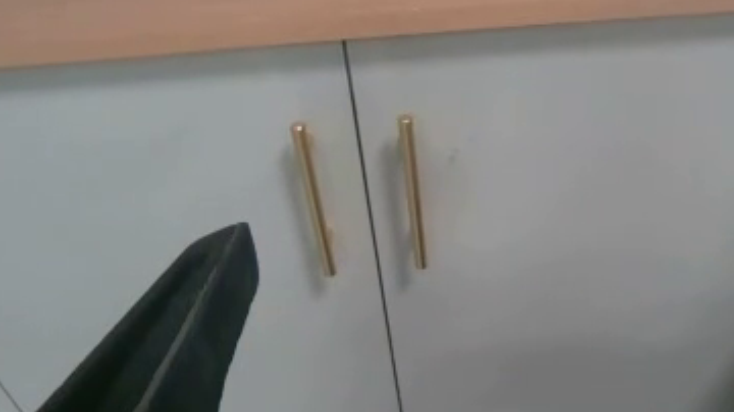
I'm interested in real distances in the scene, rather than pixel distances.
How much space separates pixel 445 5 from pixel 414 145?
0.104 meters

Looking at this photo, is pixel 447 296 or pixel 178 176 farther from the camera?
pixel 447 296

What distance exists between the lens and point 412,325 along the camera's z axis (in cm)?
65.5

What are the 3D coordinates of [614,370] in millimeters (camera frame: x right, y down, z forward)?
(274, 181, 704)

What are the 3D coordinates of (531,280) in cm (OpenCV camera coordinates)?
(15.6, 7.0, 62.4)

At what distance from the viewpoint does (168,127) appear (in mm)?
525

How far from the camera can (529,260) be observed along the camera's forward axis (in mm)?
608

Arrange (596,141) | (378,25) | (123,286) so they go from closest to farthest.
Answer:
(378,25)
(596,141)
(123,286)

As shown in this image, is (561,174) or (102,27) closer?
(102,27)

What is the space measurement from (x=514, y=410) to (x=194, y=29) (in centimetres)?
52.3

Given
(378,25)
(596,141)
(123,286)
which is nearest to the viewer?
(378,25)

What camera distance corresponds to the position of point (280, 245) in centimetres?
59.2

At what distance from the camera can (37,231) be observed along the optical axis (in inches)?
22.82

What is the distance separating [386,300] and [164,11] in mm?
305

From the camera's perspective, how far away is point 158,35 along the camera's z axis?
0.477 m

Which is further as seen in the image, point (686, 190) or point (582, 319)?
point (582, 319)

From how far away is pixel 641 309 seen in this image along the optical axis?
650 millimetres

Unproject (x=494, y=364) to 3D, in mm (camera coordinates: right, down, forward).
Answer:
(134, 168, 692)

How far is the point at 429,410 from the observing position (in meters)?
0.736

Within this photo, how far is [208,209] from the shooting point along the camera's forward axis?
0.569 metres

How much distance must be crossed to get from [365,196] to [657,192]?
256mm

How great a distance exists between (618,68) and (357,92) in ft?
0.648

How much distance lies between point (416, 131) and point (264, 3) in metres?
0.141
